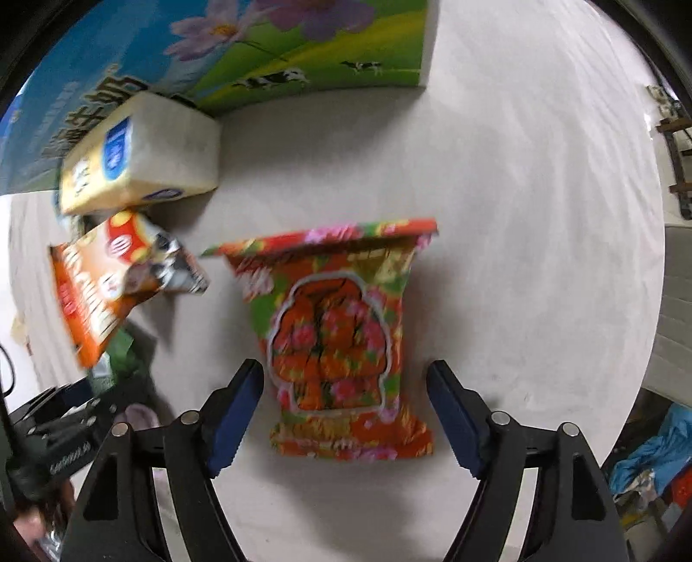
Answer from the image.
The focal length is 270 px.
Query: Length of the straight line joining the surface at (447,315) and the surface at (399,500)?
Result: 102 millimetres
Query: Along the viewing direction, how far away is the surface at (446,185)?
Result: 88 millimetres
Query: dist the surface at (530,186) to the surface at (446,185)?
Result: 36 millimetres
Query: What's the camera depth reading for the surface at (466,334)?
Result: 93 millimetres
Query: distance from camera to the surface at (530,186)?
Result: 80 millimetres
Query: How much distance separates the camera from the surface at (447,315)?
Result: 94 millimetres
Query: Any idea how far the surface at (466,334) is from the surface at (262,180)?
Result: 102 millimetres
